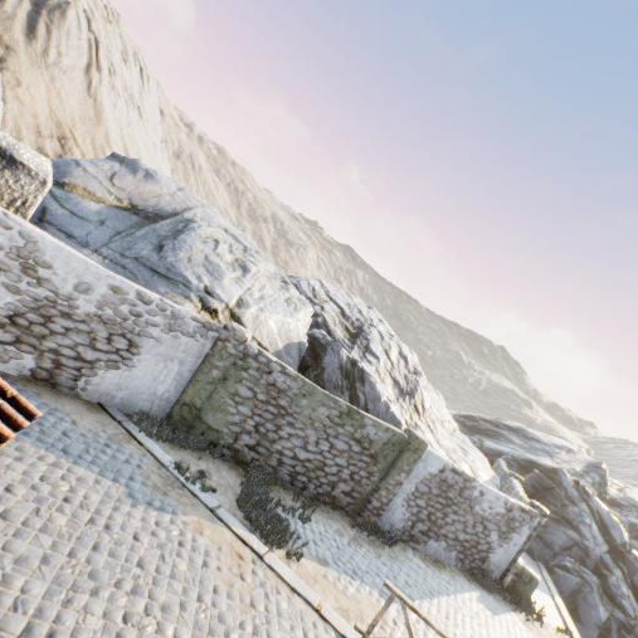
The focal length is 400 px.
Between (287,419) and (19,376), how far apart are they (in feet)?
20.2

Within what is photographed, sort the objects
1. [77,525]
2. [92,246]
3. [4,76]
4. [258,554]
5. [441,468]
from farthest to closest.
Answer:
[4,76], [441,468], [92,246], [258,554], [77,525]

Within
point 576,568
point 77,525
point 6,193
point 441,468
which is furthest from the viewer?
point 576,568

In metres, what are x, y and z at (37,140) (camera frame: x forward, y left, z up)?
(25.20, 16.13, 10.22)

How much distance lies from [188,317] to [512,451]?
2594cm

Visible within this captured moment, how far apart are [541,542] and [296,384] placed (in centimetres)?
1818

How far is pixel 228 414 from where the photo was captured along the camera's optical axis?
10912 millimetres

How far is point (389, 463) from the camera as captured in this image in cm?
1197

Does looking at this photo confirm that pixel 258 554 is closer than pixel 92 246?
Yes

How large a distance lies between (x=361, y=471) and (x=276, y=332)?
17.2 ft

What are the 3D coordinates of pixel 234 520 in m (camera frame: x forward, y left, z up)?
(8.60, 1.77, -4.34)

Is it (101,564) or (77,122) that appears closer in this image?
(101,564)

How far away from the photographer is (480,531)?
1294cm

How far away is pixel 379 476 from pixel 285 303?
267 inches

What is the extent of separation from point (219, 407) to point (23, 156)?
721 cm

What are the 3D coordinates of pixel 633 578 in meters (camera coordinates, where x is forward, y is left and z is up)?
(19.21, -16.51, -13.61)

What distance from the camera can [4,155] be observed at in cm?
934

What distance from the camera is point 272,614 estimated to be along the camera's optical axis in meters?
6.80

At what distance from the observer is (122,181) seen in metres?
14.3

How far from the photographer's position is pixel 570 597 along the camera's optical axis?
17.5 m

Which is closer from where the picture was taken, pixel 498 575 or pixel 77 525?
pixel 77 525

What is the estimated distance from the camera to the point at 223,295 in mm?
12071

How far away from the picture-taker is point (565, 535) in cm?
1935
